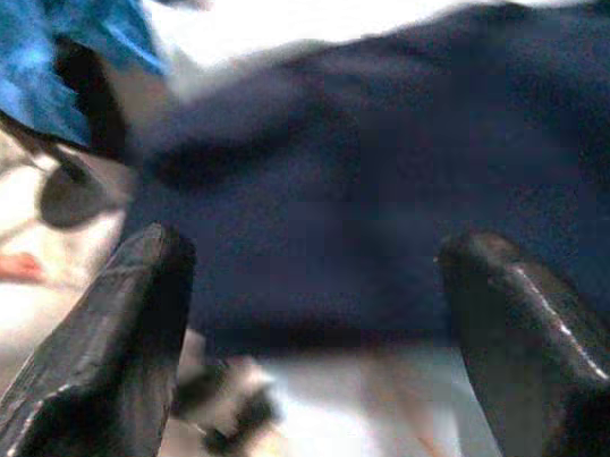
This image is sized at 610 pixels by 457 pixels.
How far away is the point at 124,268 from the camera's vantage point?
7.2 centimetres

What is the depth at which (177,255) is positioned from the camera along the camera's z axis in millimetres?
83

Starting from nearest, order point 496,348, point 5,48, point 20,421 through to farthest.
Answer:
point 20,421
point 496,348
point 5,48

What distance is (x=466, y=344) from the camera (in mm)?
90

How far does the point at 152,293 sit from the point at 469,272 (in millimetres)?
57

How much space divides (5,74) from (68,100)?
0.076 m

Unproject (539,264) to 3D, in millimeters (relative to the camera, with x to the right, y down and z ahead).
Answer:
(38, 6, 75)

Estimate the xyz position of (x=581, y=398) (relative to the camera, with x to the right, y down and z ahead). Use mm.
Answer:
(35, 22, 60)

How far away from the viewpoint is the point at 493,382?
0.080 meters

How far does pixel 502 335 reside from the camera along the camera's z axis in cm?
7.5

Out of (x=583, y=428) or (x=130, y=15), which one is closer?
(x=583, y=428)

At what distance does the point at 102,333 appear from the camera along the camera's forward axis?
0.060 meters

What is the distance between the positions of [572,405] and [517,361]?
0.037 feet

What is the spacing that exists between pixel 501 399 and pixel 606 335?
0.022 m

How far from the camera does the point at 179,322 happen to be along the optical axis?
8.4 centimetres

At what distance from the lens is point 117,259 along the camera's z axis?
0.249 feet

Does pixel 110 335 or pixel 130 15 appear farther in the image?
pixel 130 15

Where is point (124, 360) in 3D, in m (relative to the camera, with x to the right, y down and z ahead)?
(-0.024, 0.018, 0.060)

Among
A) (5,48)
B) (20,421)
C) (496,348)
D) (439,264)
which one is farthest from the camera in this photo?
(5,48)

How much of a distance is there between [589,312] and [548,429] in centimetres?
1.8

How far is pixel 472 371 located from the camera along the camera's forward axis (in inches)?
3.52
